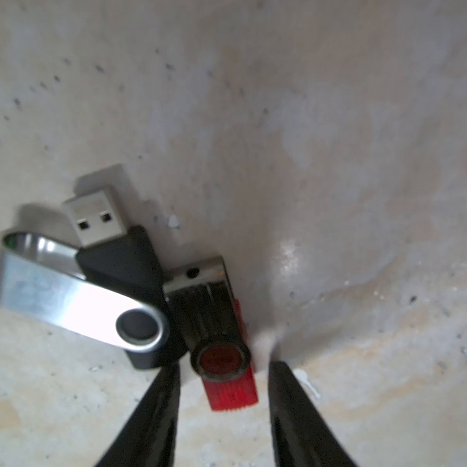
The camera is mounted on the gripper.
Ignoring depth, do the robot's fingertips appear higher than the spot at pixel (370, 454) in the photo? yes
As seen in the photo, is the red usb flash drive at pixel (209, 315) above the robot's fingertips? yes
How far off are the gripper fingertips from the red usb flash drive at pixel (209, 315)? roughly 3.6 centimetres
